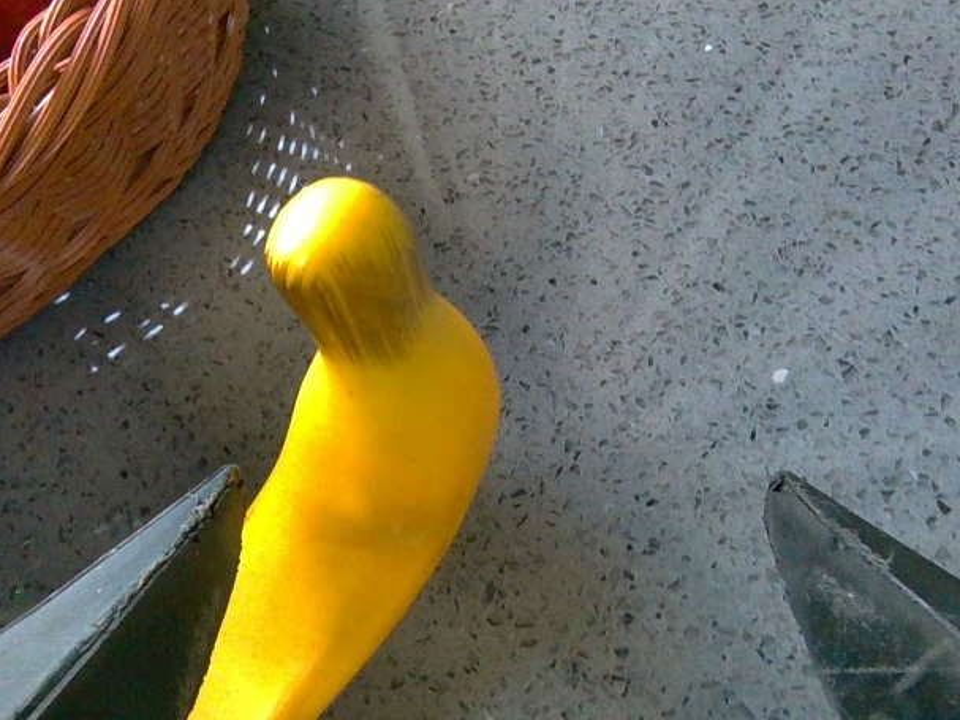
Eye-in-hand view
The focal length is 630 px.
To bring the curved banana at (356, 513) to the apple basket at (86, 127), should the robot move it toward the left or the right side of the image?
left
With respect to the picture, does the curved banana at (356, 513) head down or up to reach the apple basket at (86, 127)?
up
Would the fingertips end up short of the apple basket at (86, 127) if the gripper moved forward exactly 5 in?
No.
